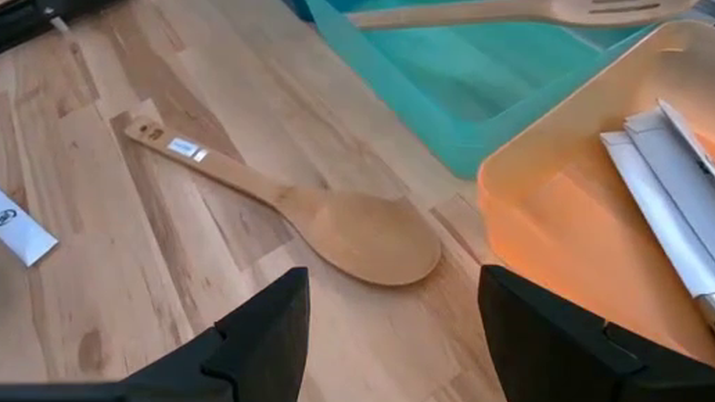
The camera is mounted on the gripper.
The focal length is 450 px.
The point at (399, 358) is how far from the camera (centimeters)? 25.8 centimeters.
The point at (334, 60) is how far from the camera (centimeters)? 42.1 centimeters.
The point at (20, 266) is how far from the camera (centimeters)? 34.4 centimeters.
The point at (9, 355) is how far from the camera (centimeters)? 30.2 centimeters.
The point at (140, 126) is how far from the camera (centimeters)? 40.4 centimeters.
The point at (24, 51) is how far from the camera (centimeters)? 52.7 centimeters.
